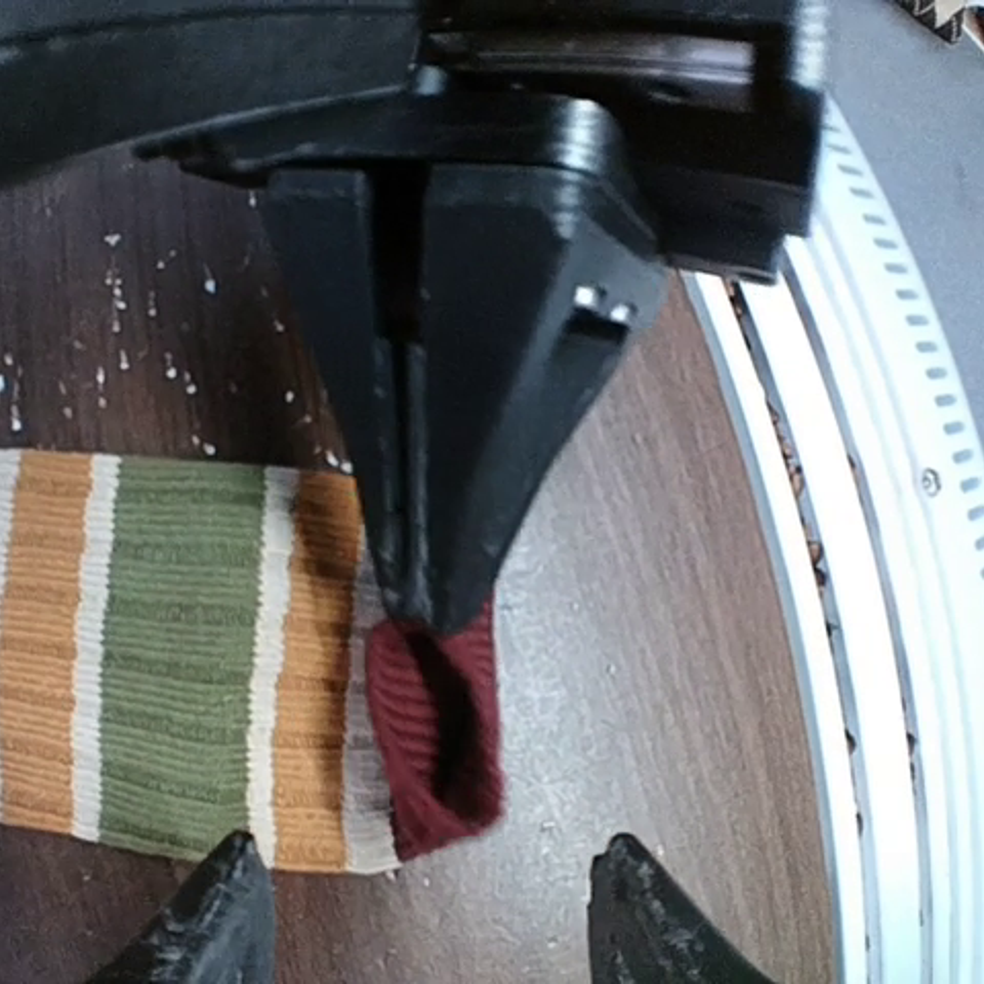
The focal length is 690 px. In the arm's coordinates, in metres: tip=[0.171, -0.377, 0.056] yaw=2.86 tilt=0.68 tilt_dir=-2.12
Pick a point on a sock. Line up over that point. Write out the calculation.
Sock: at (93, 646)
Going straight down, the gripper lands at: (390, 817)
Gap right in the image ≈ -0.062 m
Gap up in the image ≈ 0.032 m
Image right, in the arm's axes = (cos(yaw), sin(yaw)) = (cos(2.86), sin(2.86)) = (-0.961, 0.278)
Image up, in the arm's axes = (-sin(yaw), cos(yaw)) = (-0.278, -0.961)
Move = gap right × image right + gap up × image up = -0.062 × (-0.961, 0.278) + 0.032 × (-0.278, -0.961) = (0.051, -0.048) m
New position = tip + move = (0.171, -0.377) + (0.051, -0.048) = (0.222, -0.425) m
Distance to move = √(0.051² + (-0.048)²) = 0.070 m
Lined up before moving (within 0.02 m)? 0.070 ≥ 0.02, so no
